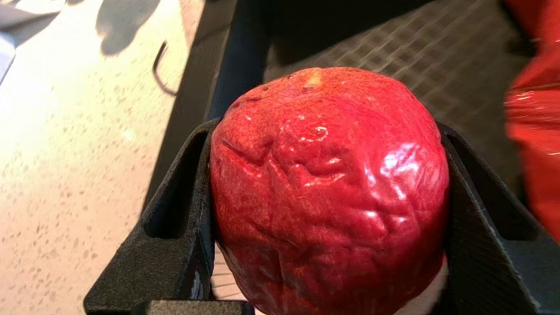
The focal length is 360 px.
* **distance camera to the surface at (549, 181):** 12.2 cm
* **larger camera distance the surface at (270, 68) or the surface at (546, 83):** The surface at (270, 68)
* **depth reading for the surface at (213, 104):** 20.9 cm
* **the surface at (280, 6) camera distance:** 26.5 cm
